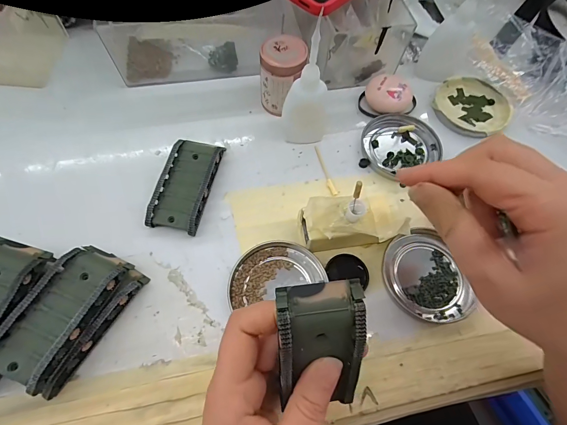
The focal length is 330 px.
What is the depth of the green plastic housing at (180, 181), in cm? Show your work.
Edges: (199, 142), (169, 227)
Real size ≈ 8.3 cm
Apparent size = sqrt((199 - 169)^2 + (227 - 142)^2) = 90 px
Distance from the camera = focal length * real size / apparent size = 330 * 8.3 / 90 = 30.4 cm
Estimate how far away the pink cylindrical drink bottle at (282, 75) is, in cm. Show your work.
Edges: (298, 37), (264, 108)
Real size ≈ 8.0 cm
Apparent size = sqrt((298 - 264)^2 + (108 - 37)^2) = 79 px
Distance from the camera = focal length * real size / apparent size = 330 * 8.0 / 79 = 33.4 cm
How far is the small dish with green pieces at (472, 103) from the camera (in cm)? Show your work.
Edges: (432, 107), (512, 107)
Real size ≈ 8.8 cm
Apparent size = 512 - 432 = 80 px
Distance from the camera = focal length * real size / apparent size = 330 * 8.8 / 80 = 36.3 cm
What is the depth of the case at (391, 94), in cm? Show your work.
Edges: (365, 94), (412, 94)
Real size ≈ 5.1 cm
Apparent size = 412 - 365 = 47 px
Distance from the camera = focal length * real size / apparent size = 330 * 5.1 / 47 = 35.8 cm
